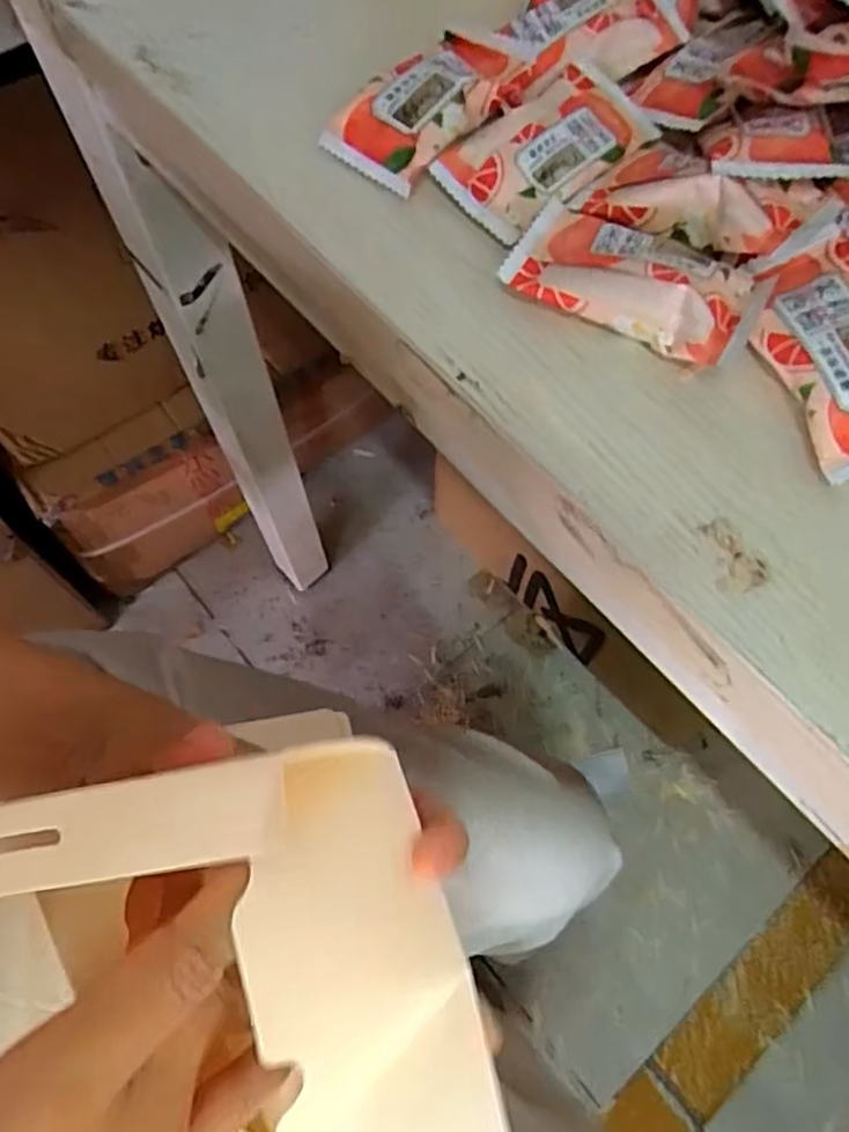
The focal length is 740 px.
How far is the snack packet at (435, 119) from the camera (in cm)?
24.9
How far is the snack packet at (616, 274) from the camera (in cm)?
22.0
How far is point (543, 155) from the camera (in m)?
0.24
